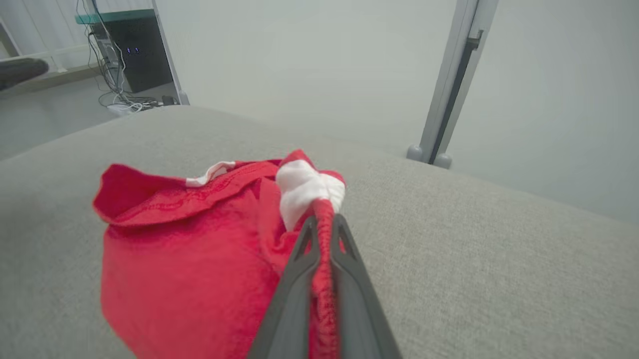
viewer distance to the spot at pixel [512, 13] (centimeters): 42
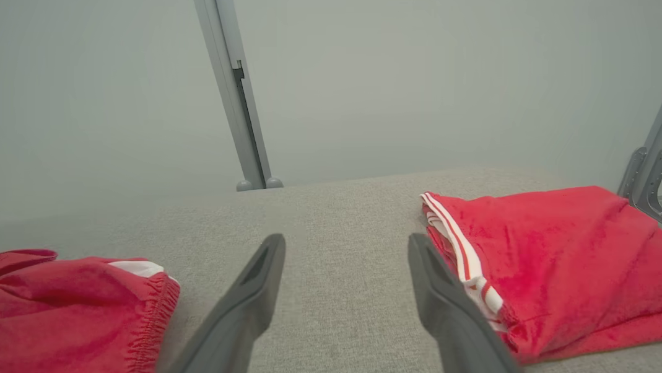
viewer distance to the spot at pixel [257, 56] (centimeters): 65
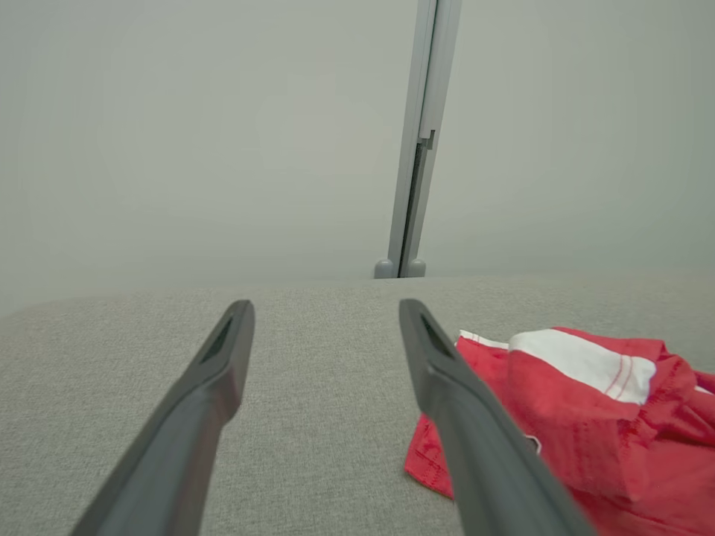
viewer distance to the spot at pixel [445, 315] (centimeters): 38
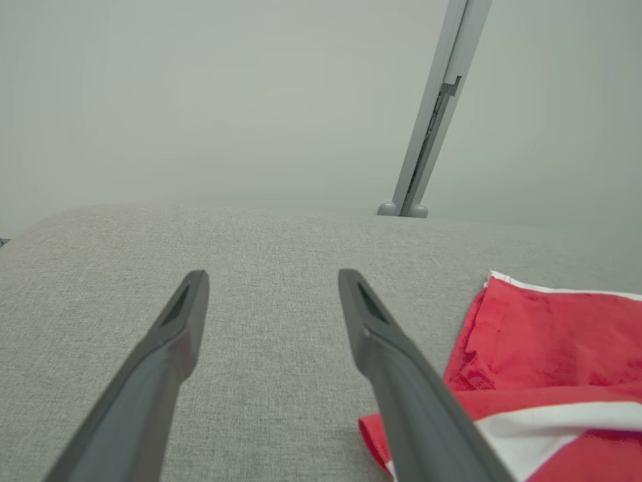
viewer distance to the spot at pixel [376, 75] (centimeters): 63
